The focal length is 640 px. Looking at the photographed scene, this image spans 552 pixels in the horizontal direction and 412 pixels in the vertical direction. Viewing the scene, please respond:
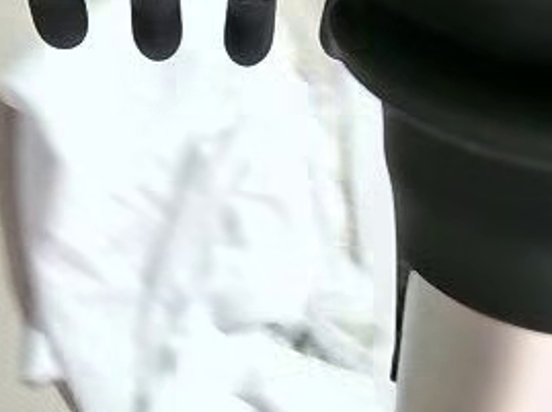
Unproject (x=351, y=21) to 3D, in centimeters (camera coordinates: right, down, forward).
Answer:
(0.8, -1.9, 6.6)

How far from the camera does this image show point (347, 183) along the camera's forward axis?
18.64 inches

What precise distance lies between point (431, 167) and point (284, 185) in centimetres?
32.4

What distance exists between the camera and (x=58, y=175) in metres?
0.265

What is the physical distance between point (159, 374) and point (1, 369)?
0.082 m

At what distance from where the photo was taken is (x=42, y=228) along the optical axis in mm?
265

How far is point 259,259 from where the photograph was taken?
1.166 ft

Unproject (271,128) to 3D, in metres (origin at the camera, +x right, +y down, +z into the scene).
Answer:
(-0.002, -0.047, 0.389)

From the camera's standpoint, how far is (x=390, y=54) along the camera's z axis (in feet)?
0.203

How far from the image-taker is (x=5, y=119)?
25.8 cm

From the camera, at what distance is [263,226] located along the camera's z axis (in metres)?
0.365

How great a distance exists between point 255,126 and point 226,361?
135mm

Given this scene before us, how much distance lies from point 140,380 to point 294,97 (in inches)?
8.03

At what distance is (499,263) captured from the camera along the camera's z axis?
0.208 feet

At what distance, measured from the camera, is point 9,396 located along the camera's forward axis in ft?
0.857

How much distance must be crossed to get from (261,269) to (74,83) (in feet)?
0.486

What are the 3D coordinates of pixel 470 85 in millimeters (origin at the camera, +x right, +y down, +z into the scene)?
(16, -10, 57)

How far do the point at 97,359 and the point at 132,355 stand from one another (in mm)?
21
